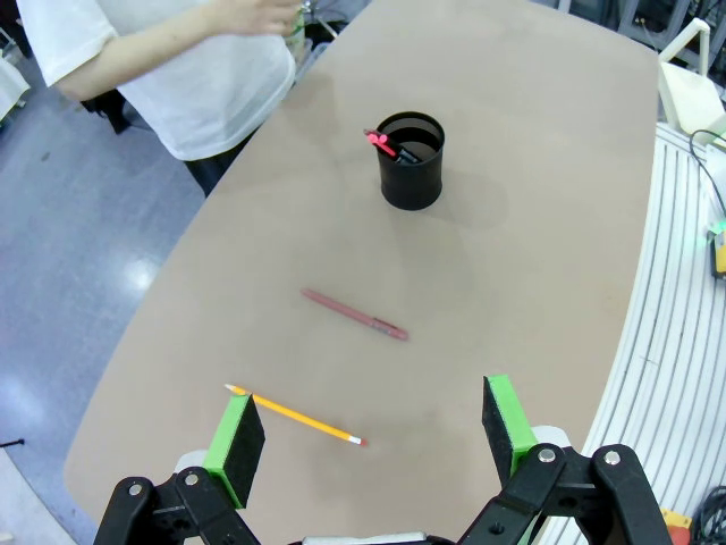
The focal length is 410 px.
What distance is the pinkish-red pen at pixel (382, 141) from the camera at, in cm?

about 44.4 cm

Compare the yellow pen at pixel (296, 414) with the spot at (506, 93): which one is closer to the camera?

the yellow pen at pixel (296, 414)

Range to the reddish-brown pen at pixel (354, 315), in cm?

about 49.0 cm

